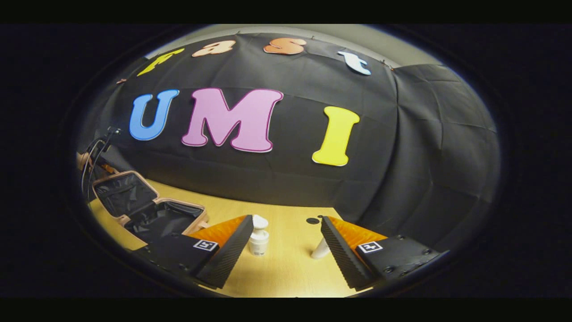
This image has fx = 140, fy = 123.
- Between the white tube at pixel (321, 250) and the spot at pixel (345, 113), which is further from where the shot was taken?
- the spot at pixel (345, 113)
